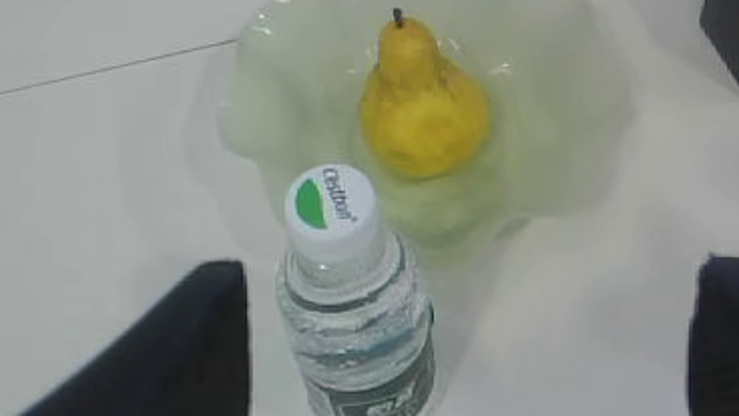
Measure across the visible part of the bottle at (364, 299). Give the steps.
Real size ≈ 5.3 cm
Edges: (286, 326), (420, 281)
Size in the image = √((420 - 286)² + (326 - 281)²) = 141 px
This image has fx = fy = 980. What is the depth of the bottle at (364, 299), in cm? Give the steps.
Depth = focal length · real size / size in the image = 980 · 5.3 / 141 = 36.8 cm
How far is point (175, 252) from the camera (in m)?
0.530
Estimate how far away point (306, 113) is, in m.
0.567
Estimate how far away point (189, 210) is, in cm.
54.7
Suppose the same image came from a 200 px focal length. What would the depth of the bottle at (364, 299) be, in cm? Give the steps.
Depth = focal length · real size / size in the image = 200 · 5.3 / 141 = 7.5 cm
